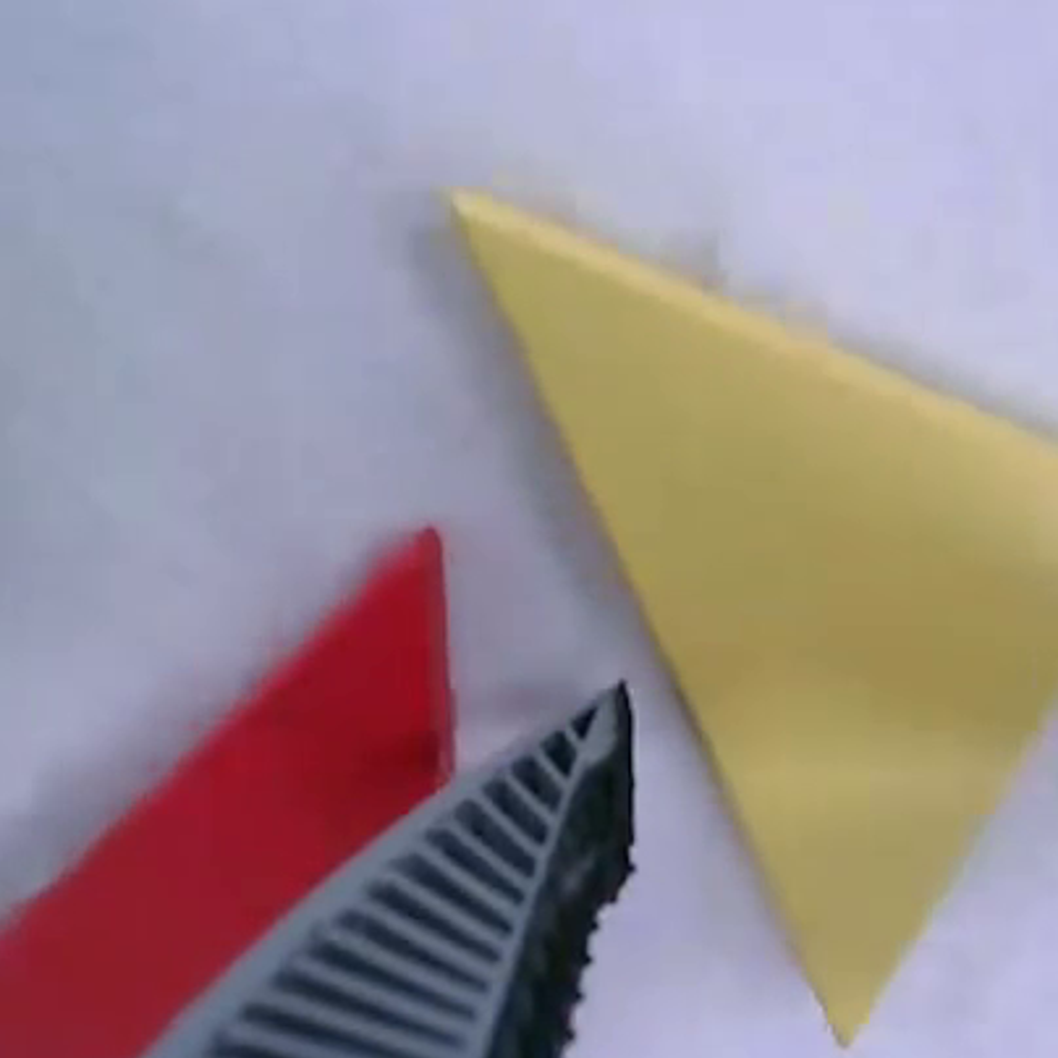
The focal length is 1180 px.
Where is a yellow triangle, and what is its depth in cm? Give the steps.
Location: (834, 577)
Opposite edges: (644, 620), (1045, 433)
Span in pixels = √((1045 − 644)² + (620 − 433)²) = 442 px
Physical span ≈ 4.1 cm
Depth = focal length × physical span ÷ span in pixels = 1180 × 4.1 ÷ 442 = 10.9 cm
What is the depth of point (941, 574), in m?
0.112
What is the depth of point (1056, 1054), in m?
0.138
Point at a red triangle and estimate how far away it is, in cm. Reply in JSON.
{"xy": [231, 847], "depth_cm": 12.4}
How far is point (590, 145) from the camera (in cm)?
10.1
